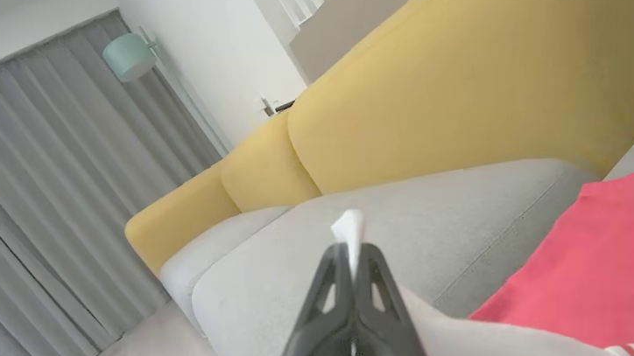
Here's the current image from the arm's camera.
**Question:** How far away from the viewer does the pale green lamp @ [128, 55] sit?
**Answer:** The range from the camera to the pale green lamp @ [128, 55] is 2.89 metres.

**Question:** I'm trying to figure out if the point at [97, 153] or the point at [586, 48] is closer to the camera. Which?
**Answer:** Checking the point at [97, 153] against the point at [586, 48], the one with less depth is the point at [586, 48].

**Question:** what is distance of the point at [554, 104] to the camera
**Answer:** Judging by eye, the point at [554, 104] is 0.65 metres from the camera.

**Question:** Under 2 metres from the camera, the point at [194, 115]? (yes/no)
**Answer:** no

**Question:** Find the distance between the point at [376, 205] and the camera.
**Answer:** From the viewpoint of this photo, the point at [376, 205] is 0.82 metres away.

